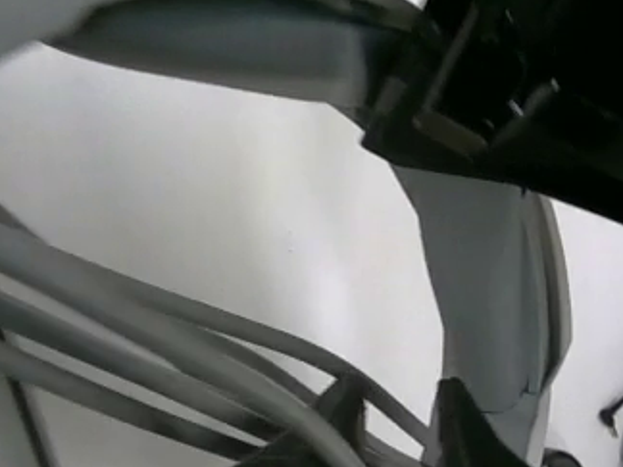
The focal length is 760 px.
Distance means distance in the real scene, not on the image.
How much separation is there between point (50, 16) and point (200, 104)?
8.56 inches

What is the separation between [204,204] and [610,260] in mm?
287

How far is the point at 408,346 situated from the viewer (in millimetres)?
389

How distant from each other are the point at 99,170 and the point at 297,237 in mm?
91

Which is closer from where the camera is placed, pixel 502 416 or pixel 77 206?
pixel 502 416

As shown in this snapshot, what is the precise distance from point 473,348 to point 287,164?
0.173 meters

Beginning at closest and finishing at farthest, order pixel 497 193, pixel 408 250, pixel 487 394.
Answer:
pixel 497 193
pixel 487 394
pixel 408 250

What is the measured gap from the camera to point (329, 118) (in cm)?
35.7

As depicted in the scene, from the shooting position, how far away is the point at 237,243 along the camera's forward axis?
0.335 m

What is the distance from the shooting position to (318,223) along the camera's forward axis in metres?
0.356

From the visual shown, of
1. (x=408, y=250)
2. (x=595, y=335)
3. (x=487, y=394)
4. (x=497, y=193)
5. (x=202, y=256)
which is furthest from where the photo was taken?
(x=595, y=335)

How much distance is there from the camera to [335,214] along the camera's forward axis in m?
0.362

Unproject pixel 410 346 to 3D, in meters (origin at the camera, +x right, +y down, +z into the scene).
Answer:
(0.052, 0.059, 0.390)

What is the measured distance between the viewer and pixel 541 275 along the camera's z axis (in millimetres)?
182

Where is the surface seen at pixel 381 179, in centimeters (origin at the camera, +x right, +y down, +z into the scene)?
(3.5, -2.6, 37.5)

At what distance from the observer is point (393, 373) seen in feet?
1.261

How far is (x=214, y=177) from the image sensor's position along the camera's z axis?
0.329m

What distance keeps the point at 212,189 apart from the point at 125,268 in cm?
4.8

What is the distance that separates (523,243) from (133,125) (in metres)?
0.183

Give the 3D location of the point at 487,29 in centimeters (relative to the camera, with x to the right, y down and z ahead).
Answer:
(2.2, -2.5, 9.3)

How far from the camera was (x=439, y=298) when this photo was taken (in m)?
0.196

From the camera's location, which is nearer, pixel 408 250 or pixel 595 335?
pixel 408 250

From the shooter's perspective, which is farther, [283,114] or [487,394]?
[283,114]
